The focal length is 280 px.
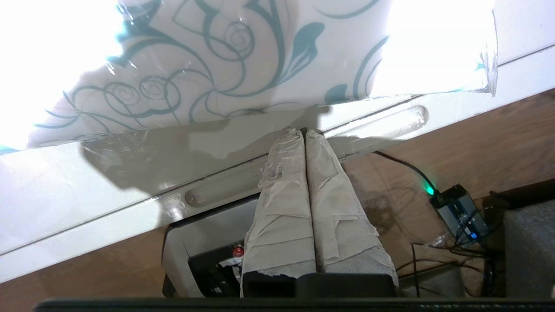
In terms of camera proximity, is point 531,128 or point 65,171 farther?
point 531,128

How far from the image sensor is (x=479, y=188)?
2.783 feet

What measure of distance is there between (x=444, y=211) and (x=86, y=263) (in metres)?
1.271

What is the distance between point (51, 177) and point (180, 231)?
0.303m

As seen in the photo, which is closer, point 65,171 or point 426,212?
point 65,171

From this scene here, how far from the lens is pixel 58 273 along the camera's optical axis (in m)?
1.072

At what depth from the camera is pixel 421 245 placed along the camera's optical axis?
954mm

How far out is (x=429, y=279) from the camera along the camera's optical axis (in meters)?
1.007

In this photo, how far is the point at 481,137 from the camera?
0.771 m

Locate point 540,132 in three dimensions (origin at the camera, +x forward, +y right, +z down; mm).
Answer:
(761, 735, -64)

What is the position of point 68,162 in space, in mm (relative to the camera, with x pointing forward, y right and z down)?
(355, -267, 9)

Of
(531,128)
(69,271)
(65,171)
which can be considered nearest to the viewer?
(65,171)

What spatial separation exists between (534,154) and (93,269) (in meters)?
1.539

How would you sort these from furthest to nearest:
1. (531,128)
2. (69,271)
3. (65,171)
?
(69,271), (531,128), (65,171)

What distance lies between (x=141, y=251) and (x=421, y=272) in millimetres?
1022

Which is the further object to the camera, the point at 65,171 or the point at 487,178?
the point at 487,178

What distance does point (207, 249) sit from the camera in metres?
0.640

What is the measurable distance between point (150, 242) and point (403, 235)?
0.884m

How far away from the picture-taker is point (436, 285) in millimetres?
1021

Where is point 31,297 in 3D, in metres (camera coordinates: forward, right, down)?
(1.143, -1.015, 0.587)

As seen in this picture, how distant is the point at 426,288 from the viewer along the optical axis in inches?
40.51

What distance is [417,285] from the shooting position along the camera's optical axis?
1001 mm

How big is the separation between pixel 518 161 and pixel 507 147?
0.228ft
